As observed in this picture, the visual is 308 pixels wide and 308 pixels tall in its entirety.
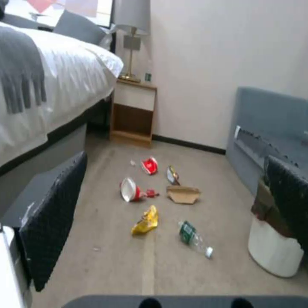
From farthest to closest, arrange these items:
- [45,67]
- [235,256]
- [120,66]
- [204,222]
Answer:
[120,66] → [204,222] → [235,256] → [45,67]

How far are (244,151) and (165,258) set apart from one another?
116.2 cm

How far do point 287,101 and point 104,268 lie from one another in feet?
6.521

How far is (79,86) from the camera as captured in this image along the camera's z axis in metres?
1.094

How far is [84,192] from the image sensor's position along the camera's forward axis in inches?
42.40

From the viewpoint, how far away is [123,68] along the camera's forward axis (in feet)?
6.685

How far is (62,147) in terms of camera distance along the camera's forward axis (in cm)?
111.8

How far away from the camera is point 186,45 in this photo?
79.10 inches

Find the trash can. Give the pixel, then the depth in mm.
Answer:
(274,248), 814 mm

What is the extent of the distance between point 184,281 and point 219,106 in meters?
1.671

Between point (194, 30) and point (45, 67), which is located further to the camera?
point (194, 30)

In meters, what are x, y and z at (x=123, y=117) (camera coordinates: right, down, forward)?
(-0.296, -0.271, 2.039)

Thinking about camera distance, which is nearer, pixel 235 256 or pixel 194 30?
pixel 235 256

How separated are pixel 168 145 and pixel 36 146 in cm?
148.1

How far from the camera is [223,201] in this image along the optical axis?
1329 mm

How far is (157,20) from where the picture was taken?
1.969m

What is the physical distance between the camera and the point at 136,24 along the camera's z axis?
1.770 meters

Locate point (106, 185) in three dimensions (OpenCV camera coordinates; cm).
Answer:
(-26.8, 13.4, 118.7)
